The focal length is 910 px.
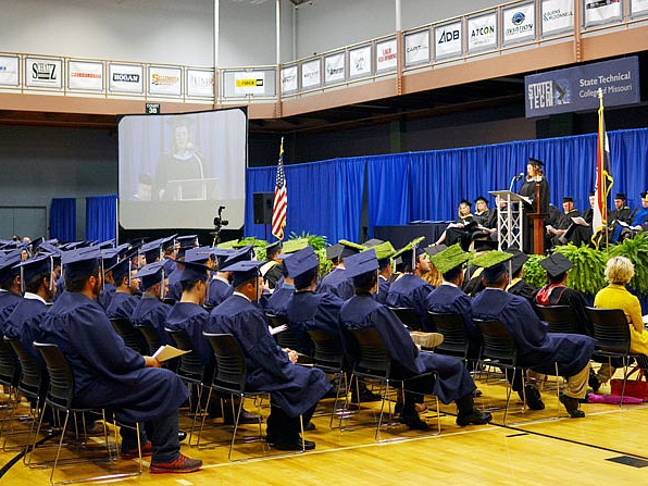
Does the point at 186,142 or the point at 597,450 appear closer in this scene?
the point at 597,450

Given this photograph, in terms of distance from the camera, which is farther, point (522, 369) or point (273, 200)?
point (273, 200)

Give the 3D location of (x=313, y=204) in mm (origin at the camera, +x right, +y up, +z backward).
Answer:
(-279, 1029, -24706)

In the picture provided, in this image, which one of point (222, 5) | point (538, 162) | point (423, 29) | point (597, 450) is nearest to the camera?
point (597, 450)

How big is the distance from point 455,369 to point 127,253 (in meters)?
5.93

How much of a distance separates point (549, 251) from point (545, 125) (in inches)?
300

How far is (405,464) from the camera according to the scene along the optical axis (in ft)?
20.5

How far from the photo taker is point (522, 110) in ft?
72.6

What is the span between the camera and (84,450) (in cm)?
686

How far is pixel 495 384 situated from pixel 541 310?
137 cm

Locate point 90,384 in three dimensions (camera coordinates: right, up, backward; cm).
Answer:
(-151, -92, -594)

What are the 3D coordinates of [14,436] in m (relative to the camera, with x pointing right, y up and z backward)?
(-2.51, -1.57, -7.44)

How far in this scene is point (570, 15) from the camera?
56.9ft

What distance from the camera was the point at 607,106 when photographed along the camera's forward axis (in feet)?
53.2

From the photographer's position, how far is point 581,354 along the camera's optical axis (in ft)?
25.3

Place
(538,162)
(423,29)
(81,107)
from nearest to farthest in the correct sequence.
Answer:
1. (538,162)
2. (423,29)
3. (81,107)

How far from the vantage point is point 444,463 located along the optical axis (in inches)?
247

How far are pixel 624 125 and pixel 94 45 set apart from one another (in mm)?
16682

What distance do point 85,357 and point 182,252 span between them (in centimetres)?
691

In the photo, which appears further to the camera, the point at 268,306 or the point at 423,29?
the point at 423,29

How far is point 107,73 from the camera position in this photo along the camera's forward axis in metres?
25.1

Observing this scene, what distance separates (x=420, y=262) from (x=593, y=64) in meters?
8.97

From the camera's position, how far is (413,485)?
5718mm
